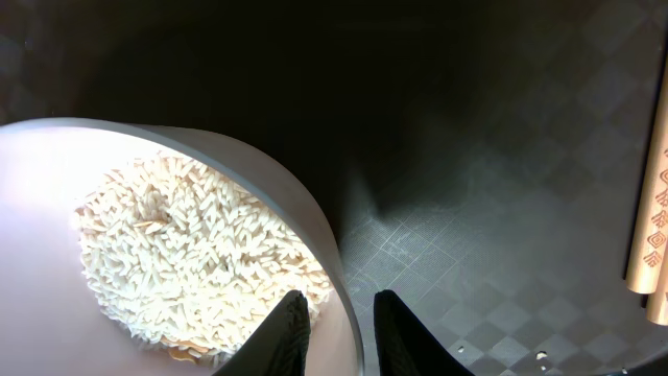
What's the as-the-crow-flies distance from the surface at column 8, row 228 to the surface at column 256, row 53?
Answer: approx 9.5 centimeters
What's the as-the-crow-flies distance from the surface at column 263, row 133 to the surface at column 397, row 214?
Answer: approx 5.3 centimeters
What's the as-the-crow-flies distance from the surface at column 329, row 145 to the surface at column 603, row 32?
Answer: approx 8.2 centimeters
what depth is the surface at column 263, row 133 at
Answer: I'd say 11.2 centimeters.
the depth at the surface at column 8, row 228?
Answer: Its depth is about 10.6 centimeters.
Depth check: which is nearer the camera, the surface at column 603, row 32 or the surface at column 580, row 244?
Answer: It looks like the surface at column 603, row 32 is nearer.
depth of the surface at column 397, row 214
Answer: Looks like 11.7 centimeters.
